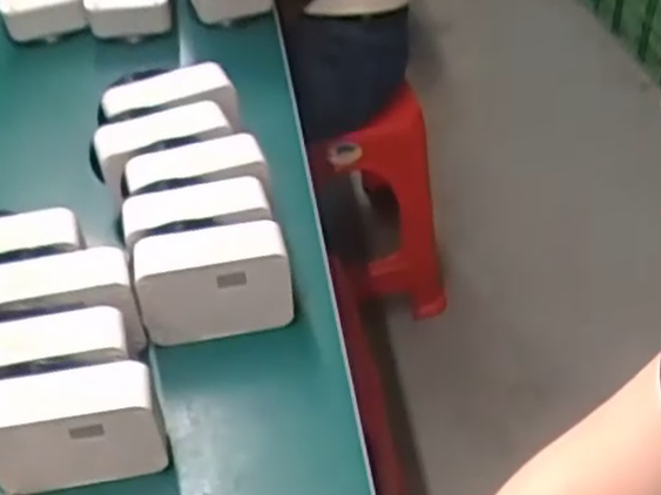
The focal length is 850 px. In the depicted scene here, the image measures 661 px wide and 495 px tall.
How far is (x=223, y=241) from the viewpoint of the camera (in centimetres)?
70.0

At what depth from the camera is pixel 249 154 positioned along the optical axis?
30.65 inches

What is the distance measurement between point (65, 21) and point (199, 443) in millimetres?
585

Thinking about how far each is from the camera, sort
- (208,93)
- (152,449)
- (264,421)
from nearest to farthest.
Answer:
(152,449) < (264,421) < (208,93)

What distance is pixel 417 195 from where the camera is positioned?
1.626m

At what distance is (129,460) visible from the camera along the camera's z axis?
2.117 feet

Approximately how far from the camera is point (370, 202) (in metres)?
1.543

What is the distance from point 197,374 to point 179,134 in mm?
223

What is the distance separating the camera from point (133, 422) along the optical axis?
2.006 feet

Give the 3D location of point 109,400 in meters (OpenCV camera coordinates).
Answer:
(-0.157, 0.109, 0.602)

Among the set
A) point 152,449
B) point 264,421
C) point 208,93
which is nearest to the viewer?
point 152,449

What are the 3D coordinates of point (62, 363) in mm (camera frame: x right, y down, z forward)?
(-198, 87, 632)

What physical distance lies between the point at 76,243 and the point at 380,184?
0.856 metres

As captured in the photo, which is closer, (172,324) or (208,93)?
(172,324)

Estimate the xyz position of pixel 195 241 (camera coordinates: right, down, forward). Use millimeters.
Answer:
(-110, -4, 701)

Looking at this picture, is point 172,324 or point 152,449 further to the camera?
point 172,324

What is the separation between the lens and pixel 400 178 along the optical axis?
5.056 ft

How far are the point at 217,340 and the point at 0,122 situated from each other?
0.454 m

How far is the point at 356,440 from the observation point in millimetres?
710

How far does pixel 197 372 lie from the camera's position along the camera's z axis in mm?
740

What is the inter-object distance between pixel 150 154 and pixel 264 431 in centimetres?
26.8

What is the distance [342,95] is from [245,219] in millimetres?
722

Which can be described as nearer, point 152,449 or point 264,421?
point 152,449
